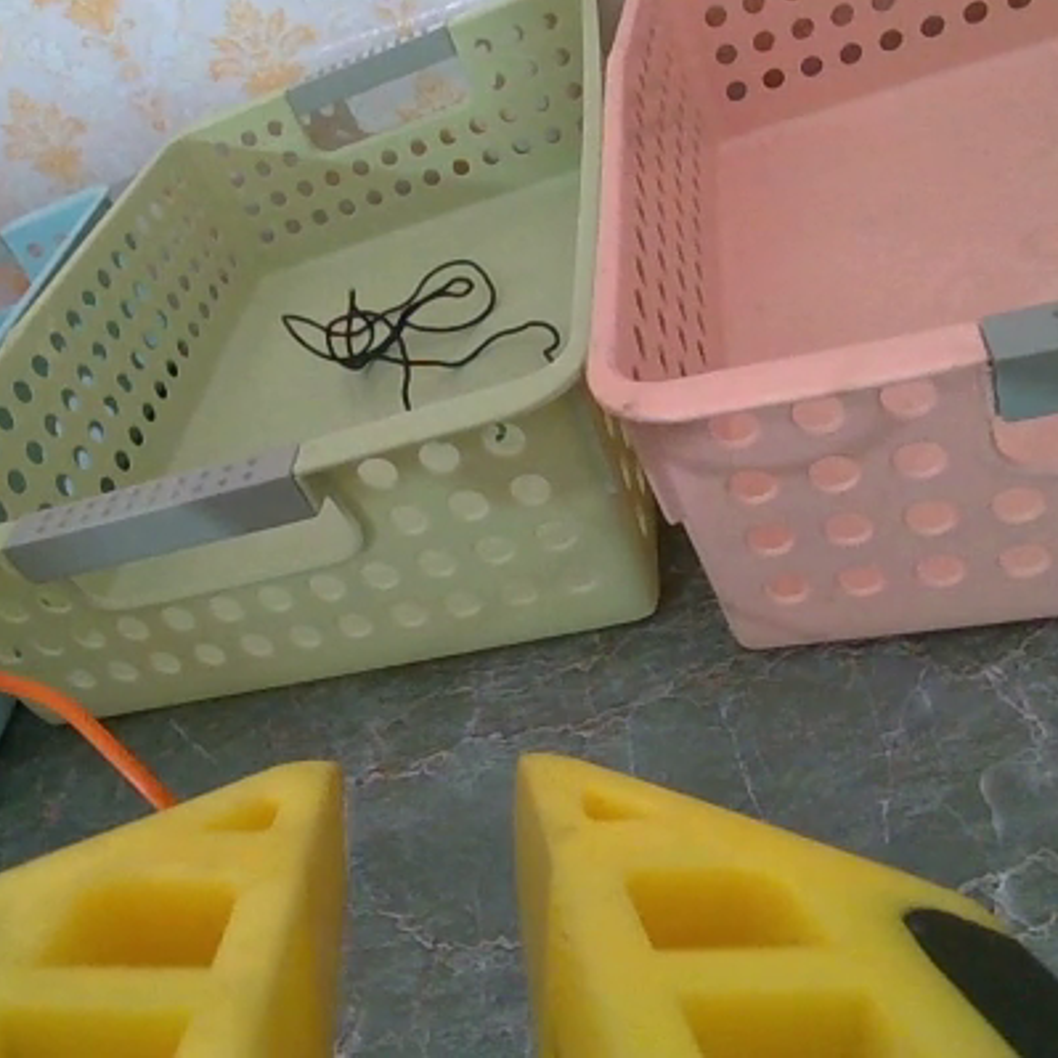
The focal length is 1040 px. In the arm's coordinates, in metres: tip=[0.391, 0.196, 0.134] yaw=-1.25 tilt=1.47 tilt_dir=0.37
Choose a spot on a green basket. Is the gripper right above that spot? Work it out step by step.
Green basket: at (465, 531)
Where the gripper would land: below the picture
Error right in the picture ≈ -0.020 m
Error up in the picture ≈ 0.124 m
Picture right, in the arm's axes = (cos(yaw), sin(yaw)) = (cos(-1.25), sin(-1.25)) = (0.315, -0.949)
Picture up, in the arm's axes = (-sin(yaw), cos(yaw)) = (0.949, 0.315)
Move = error right · picture right + error up · picture up = -0.020 · (0.315, -0.949) + 0.124 · (0.949, 0.315) = (0.111, 0.058) m
Goal = tip + move = (0.391, 0.196) + (0.111, 0.058) = (0.502, 0.254) m
Distance to move = √(0.111² + 0.058²) = 0.125 m
Lined up (within 0.02 m)? 0.125 ≥ 0.02, so no
